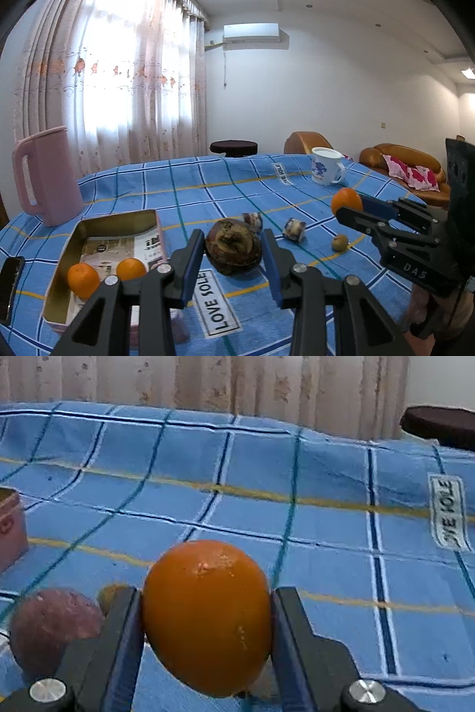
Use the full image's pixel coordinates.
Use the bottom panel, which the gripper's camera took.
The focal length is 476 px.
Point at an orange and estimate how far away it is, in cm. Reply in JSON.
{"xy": [207, 626], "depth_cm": 10.7}
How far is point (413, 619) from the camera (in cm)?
27.6
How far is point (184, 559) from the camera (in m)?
0.12
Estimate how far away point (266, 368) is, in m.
1.75
